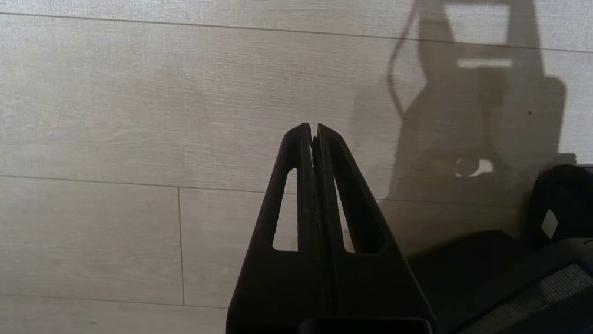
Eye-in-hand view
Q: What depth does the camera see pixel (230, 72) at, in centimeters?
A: 42.0 cm.
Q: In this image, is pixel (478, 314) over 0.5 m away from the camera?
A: No.
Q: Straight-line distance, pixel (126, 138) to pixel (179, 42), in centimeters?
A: 13.4 cm.
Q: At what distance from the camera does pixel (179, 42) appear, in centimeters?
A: 40.4 cm.
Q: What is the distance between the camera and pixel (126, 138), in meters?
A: 0.448 m.
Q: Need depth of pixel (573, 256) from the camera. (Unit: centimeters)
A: 30.5 cm.
